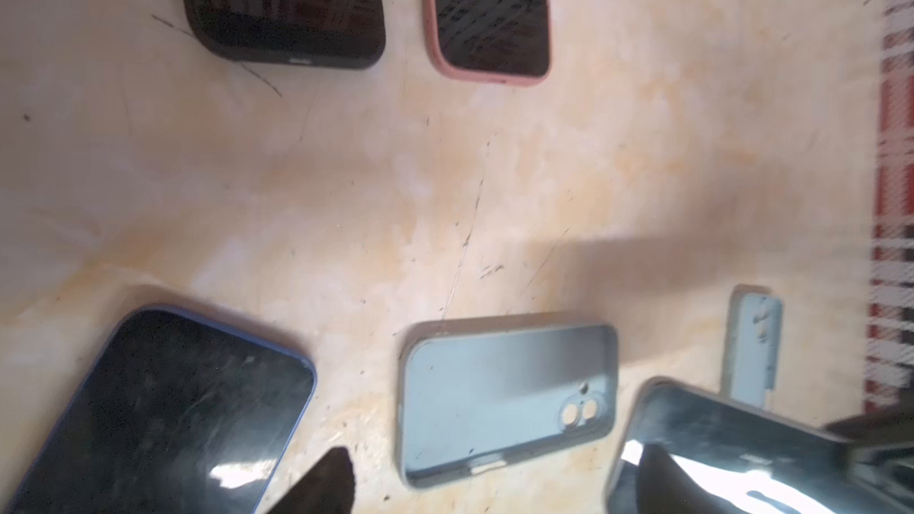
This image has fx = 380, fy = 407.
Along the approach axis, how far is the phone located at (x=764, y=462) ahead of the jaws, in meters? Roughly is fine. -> 0.05 m
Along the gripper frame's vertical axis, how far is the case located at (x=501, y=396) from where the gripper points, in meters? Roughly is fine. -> down: 0.08 m
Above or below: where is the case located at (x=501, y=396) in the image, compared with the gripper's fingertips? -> above
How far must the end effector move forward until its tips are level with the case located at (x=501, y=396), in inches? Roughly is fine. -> 4 in
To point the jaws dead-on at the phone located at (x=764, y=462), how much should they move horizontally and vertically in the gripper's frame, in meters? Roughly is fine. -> right: 0.12 m, down: 0.07 m
